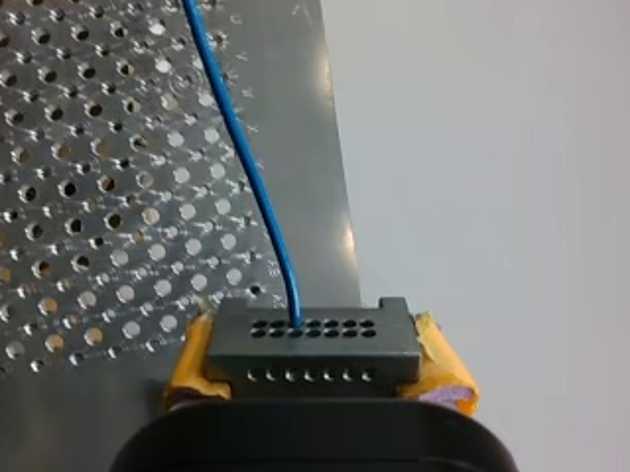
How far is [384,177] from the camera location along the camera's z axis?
38.4 cm

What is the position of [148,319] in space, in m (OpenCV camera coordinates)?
(-0.092, 0.046, 0.324)

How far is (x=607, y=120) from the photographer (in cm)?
41.7

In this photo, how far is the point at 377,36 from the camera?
0.377 meters

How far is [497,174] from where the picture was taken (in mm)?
402

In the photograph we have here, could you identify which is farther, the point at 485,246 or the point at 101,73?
the point at 485,246

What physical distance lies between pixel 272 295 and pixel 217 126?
100mm

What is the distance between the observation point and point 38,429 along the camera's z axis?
313mm

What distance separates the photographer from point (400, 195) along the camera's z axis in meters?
0.387

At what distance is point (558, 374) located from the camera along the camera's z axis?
41.7 cm

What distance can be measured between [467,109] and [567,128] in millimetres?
75

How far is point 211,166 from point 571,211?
250 mm

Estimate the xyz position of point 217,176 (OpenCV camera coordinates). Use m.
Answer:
(-0.055, -0.034, 0.333)

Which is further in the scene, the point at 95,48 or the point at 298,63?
the point at 298,63

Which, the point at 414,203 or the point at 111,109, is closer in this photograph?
the point at 111,109

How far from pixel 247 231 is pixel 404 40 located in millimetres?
161

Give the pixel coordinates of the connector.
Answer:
(315, 339)

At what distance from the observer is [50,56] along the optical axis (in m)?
0.313
